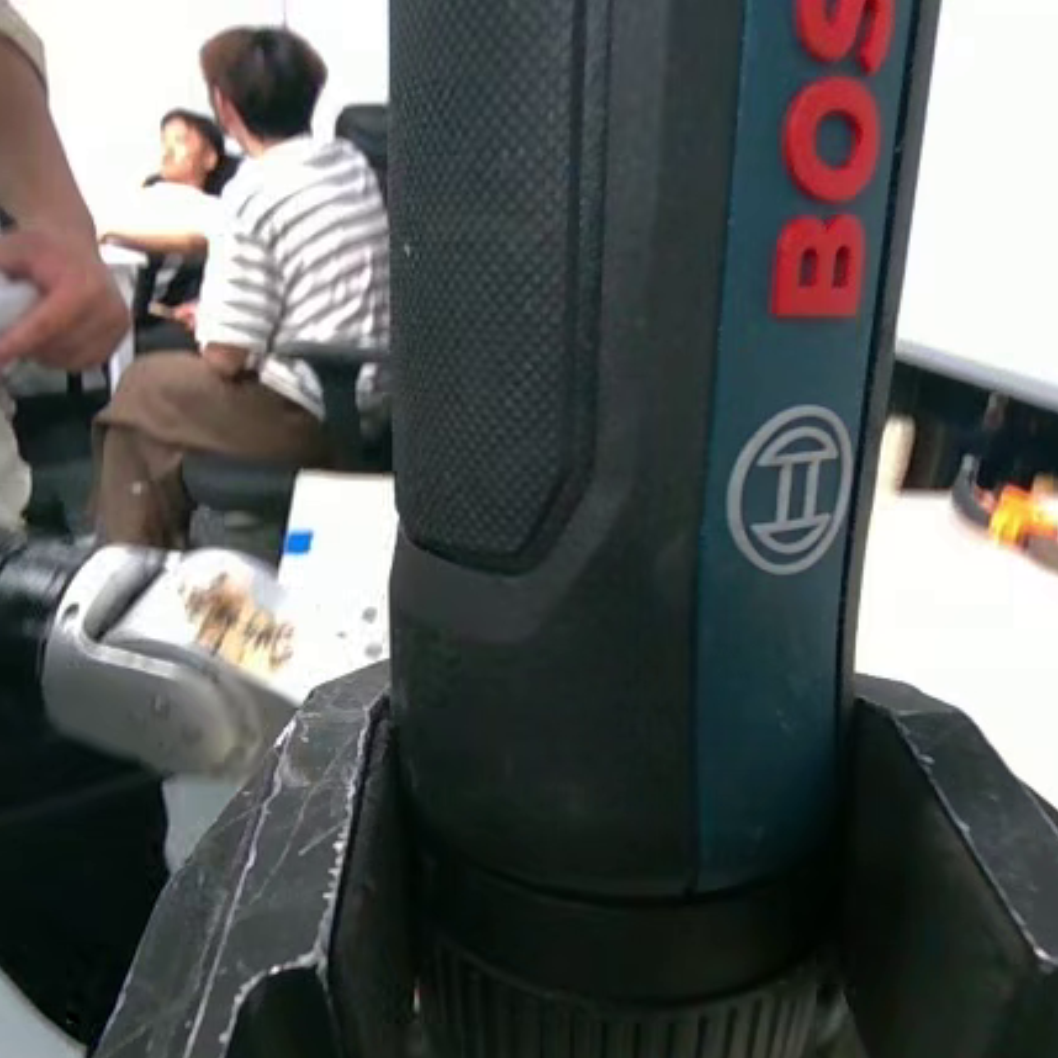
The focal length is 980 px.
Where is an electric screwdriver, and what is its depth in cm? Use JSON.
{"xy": [652, 196], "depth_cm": 5.7}
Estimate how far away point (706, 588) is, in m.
0.064
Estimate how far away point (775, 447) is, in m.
0.063
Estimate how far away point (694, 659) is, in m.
0.065
